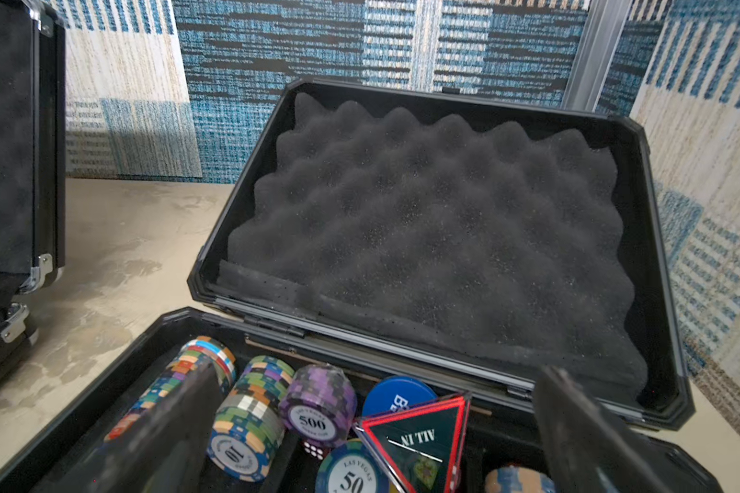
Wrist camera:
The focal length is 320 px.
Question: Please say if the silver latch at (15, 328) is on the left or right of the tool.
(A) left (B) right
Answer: A

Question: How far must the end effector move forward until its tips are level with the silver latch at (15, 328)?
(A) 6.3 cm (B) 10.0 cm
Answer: B

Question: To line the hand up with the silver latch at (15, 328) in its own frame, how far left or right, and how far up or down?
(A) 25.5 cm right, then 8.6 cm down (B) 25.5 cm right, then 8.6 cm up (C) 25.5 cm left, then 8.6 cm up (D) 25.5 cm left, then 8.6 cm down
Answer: D

